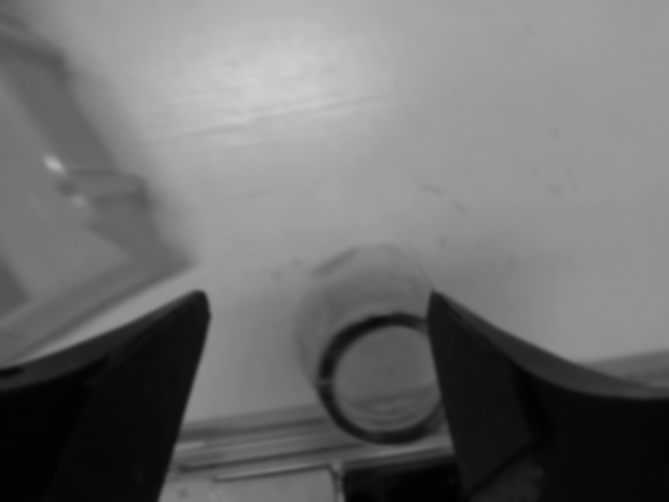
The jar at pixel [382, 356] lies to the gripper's right.
